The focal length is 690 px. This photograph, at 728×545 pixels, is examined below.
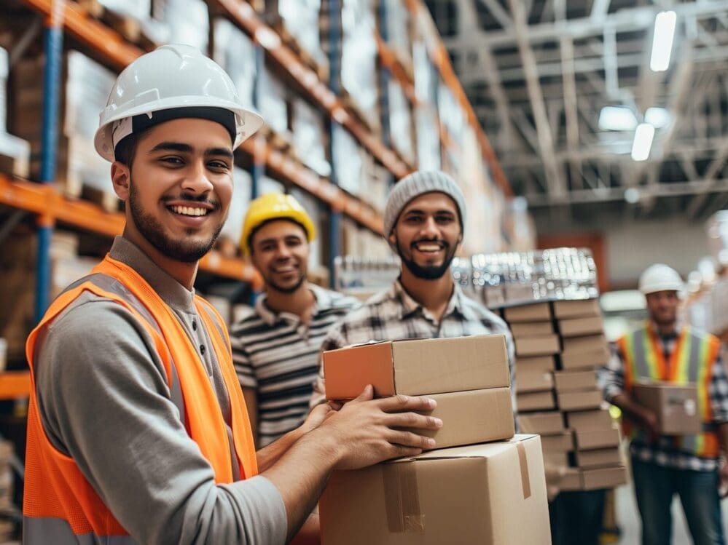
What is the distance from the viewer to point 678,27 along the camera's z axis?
511 inches

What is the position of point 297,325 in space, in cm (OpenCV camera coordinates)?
(-32, 26, 333)

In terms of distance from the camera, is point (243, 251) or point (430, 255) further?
point (243, 251)

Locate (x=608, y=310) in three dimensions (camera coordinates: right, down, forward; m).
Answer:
(8.67, 1.35, 24.65)

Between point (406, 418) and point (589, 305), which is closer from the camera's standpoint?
point (406, 418)

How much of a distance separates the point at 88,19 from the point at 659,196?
25.1m

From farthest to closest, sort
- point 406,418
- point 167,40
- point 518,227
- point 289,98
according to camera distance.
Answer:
point 518,227
point 289,98
point 167,40
point 406,418

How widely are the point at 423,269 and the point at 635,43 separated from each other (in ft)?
47.3

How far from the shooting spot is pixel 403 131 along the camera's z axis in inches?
308

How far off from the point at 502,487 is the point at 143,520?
2.55 ft

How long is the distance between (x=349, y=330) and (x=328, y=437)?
135cm

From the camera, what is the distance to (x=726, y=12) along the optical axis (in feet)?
39.6

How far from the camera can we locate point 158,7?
146 inches

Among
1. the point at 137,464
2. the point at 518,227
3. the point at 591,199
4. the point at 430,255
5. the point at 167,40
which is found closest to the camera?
the point at 137,464

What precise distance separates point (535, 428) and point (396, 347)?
255 centimetres

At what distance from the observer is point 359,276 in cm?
434

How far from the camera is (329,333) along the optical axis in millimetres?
2914

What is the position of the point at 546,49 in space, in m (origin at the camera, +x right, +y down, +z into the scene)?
(4.20, -5.15, 15.99)

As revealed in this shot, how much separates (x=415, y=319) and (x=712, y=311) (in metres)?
4.56

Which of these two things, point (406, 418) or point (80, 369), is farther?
point (406, 418)

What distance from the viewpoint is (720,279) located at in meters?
6.58

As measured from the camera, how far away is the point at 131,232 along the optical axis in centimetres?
151

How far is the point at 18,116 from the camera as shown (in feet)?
10.2
